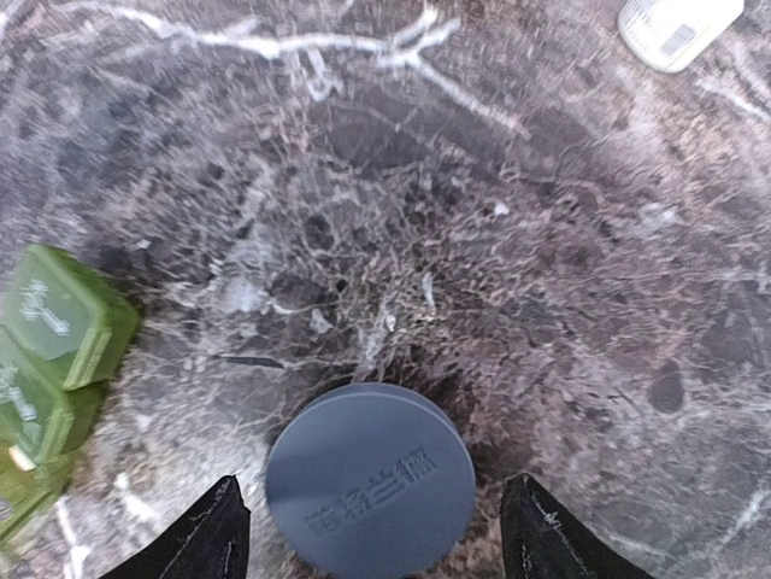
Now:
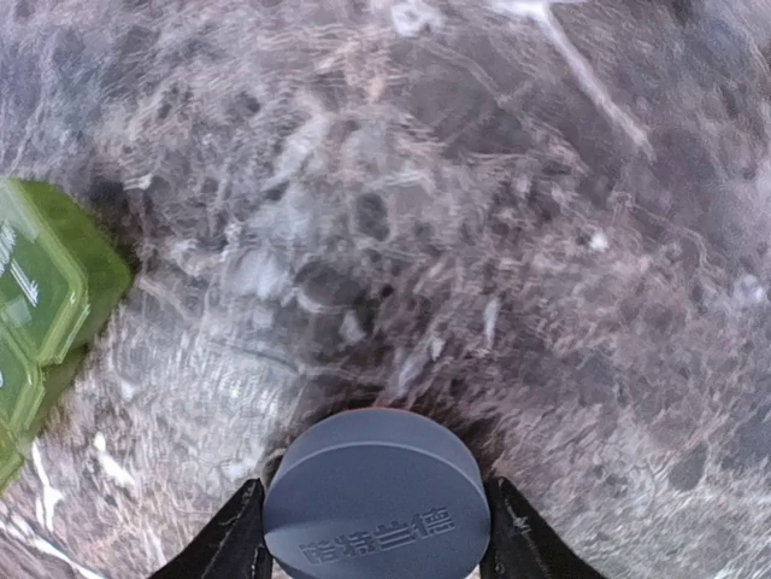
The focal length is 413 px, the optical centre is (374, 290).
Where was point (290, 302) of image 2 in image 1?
[269, 309]
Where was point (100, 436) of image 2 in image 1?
[121, 474]
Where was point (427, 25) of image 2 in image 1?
[333, 89]
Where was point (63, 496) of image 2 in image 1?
[90, 550]
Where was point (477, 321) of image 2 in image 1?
[417, 295]
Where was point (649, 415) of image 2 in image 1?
[602, 344]
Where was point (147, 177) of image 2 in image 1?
[146, 239]
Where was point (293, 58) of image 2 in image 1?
[243, 133]
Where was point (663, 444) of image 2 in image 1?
[628, 369]
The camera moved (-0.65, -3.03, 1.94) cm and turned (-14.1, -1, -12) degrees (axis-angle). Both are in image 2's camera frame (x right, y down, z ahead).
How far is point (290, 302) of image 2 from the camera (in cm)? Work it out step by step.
In image 1: (269, 309)
Lens distortion: small
Without the rotation = (269, 309) rotated by (14.1, 1, 12) degrees = (283, 185)
Disparity in y = 185 - 302 = -117 px
Pixels from centre = 185 - 290 = -105 px
Depth = (focal length * move down - pixels from centre * move ahead) / disparity = (413 * (-3.03) - (-105) * 1.94) / (-117) = (-1251.39 - (-203.7)) / (-117) = -1047.69 / (-117) = 9.0 cm
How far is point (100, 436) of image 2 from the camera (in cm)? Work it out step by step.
In image 1: (121, 474)
Lens distortion: too large to triangulate
Depth by eye ≈ 10.0 cm
